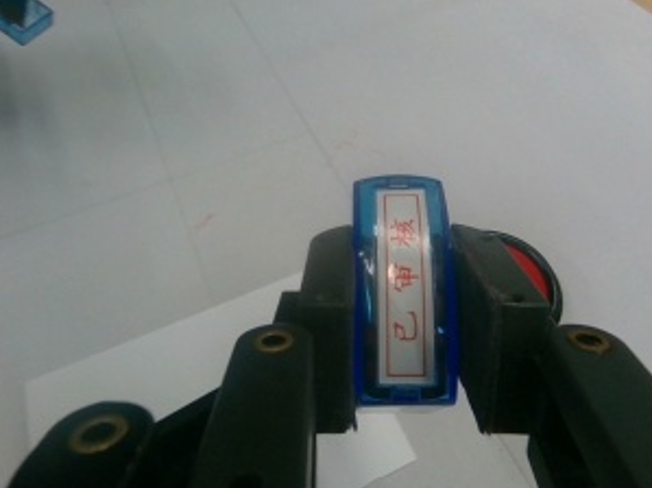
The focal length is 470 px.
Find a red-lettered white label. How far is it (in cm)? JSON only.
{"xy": [402, 227], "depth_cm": 9.4}
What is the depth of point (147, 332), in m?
0.230
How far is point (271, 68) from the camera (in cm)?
34.2
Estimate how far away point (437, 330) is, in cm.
8.9
